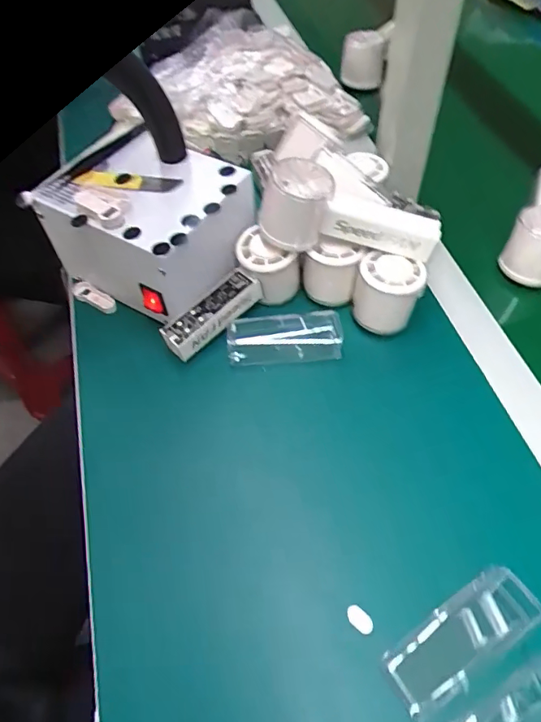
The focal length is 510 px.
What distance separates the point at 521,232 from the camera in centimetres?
49.6

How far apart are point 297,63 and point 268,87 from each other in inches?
2.34

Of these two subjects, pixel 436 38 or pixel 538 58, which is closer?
pixel 436 38

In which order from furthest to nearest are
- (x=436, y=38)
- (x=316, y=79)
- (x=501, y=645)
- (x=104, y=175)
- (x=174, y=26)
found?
(x=174, y=26) > (x=316, y=79) > (x=104, y=175) > (x=436, y=38) > (x=501, y=645)

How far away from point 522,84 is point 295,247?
58.9cm

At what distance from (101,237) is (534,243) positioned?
40.3 centimetres

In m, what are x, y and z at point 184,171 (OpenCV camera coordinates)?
(-0.081, -0.179, 0.481)

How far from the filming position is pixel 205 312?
0.465m

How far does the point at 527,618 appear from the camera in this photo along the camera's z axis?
0.314 metres

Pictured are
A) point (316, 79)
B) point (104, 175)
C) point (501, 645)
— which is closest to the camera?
point (501, 645)

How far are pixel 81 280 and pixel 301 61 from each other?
1.411ft

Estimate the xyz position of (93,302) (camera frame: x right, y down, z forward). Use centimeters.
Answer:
(-18.5, -6.2, 53.4)

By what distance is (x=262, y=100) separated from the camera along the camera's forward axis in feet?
2.161

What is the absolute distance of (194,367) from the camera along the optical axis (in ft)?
1.595

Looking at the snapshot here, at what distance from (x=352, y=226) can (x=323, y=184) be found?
0.043 meters

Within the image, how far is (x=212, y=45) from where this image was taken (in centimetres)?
81.2

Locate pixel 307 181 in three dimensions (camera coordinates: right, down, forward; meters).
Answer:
(0.032, -0.154, 0.438)

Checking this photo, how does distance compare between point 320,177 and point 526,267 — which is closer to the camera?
point 320,177

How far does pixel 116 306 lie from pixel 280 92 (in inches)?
14.39

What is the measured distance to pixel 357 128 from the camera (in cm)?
69.0

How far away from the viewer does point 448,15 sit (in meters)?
0.418

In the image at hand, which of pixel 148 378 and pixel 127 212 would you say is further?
pixel 148 378

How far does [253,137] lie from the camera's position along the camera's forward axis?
2.078ft
